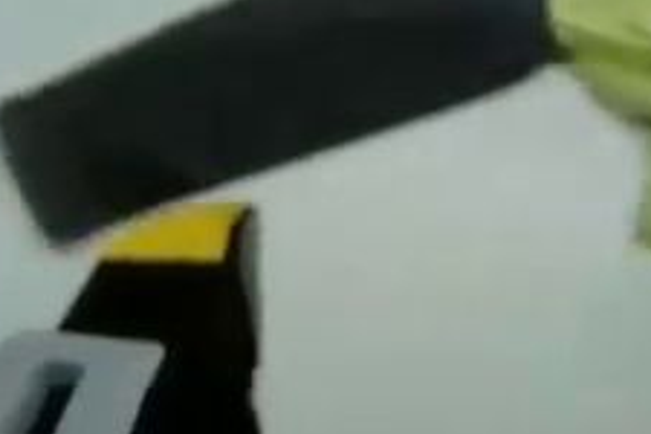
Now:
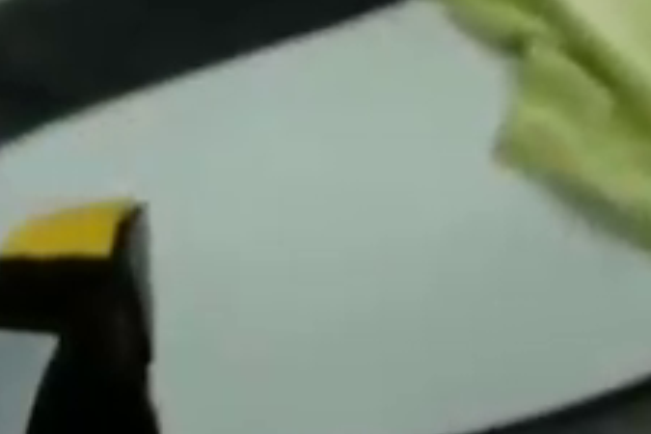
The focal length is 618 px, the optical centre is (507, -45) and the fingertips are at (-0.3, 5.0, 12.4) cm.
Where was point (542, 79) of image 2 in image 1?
out of view
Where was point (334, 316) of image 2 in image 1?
[464, 408]
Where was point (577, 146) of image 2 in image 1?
out of view
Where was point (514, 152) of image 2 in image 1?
out of view
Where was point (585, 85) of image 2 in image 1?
out of view
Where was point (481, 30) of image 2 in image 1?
[619, 104]
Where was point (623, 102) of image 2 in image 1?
out of view
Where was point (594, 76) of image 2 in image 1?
out of view
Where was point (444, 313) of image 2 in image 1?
[579, 402]
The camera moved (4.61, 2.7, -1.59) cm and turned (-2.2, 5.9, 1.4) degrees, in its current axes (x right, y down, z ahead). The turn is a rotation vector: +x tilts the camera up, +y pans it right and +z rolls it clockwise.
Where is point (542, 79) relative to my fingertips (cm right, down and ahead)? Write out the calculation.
In image 1: out of view, so can't triangulate
Depth by eye ≈ 35.9 cm
Right of the camera = (x - centre x) × depth / focal length = (542 - 507) × 35.9 / 618 = 2.0 cm
Down from the camera = (y - centre y) × depth / focal length = (79 - (-45)) × 35.9 / 618 = 7.2 cm
From the fingertips = (right, down, depth) - fingertips = (2.0, 7.2, 35.9) - (-0.3, 5.0, 12.4) = (2.3, 2.2, 23.5) cm
Between the fingers? no
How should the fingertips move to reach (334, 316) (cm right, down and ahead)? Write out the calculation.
In image 1: (464, 408)
Lens distortion: too large to triangulate
Depth by eye ≈ 23.1 cm
Right of the camera ≈ -7.7 cm
Down from the camera ≈ 16.0 cm
From the fingertips = (right, down, depth) - fingertips = (-7.7, 16.0, 23.1) - (-0.3, 5.0, 12.4) = (-7.4, 11.0, 10.7) cm
Between the fingers? no
